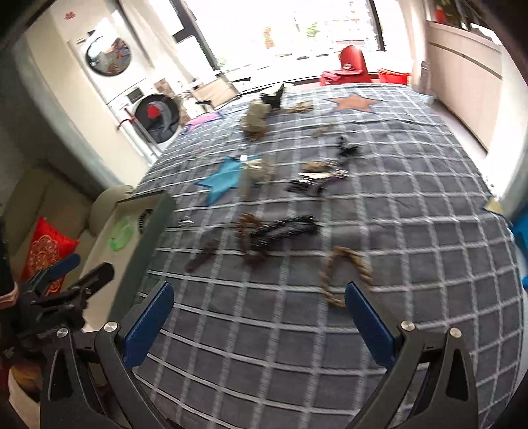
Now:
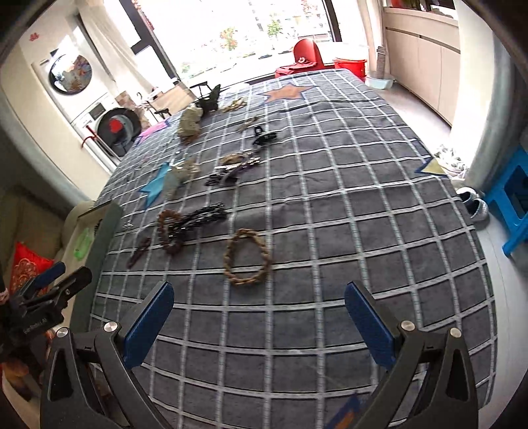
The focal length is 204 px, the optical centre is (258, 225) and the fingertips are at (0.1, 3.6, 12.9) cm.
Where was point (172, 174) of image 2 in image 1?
[245, 171]
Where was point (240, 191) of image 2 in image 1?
[331, 205]
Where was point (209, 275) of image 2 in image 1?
[302, 292]
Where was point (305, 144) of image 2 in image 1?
[388, 164]
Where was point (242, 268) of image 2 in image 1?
[340, 288]
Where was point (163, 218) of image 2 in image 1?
[244, 223]
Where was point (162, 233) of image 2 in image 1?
[241, 239]
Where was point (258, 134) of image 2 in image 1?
[343, 144]
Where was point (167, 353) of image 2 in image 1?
[244, 374]
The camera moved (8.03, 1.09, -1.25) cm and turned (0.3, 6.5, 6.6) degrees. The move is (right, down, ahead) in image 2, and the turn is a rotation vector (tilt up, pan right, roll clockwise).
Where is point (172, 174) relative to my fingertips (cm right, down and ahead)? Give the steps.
Match in image 1: (245, 171)
Lens distortion: too large to triangulate
Estimated depth ≈ 30.0 cm
Right of the camera ≈ -13.8 cm
Down from the camera ≈ -8.3 cm
Offset = (right, down, depth) - fingertips = (-13.8, -8.3, 30.0) - (0.1, 3.6, 12.9) = (-13.9, -11.9, 17.1) cm
If I closed now, would that point be between the fingertips? no
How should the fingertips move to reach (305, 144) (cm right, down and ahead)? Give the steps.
Match in image 1: (388, 164)
Lens distortion: too large to triangulate
Estimated depth ≈ 27.1 cm
Right of the camera ≈ 6.9 cm
Down from the camera ≈ -11.8 cm
Offset = (right, down, depth) - fingertips = (6.9, -11.8, 27.1) - (0.1, 3.6, 12.9) = (6.8, -15.4, 14.2) cm
If I closed now, would that point be between the fingertips? no
